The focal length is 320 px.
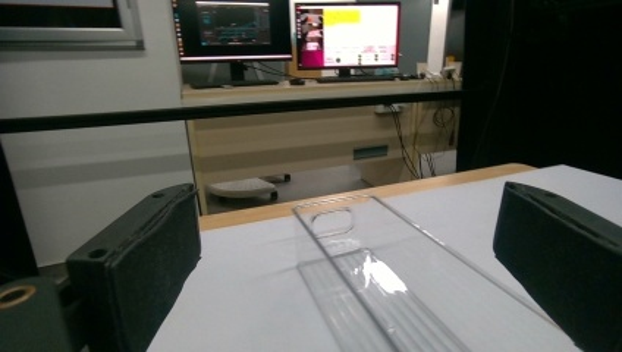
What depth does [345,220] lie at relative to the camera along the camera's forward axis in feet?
1.234

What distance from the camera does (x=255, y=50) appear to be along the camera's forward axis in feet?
5.778

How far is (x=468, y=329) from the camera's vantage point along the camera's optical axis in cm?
26.8

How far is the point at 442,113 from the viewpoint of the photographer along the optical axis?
1841mm

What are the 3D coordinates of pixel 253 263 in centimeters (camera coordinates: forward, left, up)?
(37.2, 6.7, -10.3)

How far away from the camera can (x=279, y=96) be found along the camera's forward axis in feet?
4.818

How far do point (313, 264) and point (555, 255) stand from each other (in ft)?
1.000

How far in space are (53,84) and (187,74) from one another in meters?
0.923

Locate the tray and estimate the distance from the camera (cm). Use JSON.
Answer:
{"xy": [370, 280], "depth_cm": 33.4}

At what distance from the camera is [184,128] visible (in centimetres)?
135.7

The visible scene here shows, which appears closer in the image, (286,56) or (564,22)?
(564,22)

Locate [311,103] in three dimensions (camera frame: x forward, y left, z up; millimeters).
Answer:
(1195, -4, 270)

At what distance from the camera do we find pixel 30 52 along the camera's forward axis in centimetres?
110.6

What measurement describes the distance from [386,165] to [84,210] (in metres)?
1.663

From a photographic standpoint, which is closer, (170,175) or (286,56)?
(170,175)

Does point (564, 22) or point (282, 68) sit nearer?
point (564, 22)

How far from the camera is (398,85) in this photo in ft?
5.461

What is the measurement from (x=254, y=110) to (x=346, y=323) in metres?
0.961
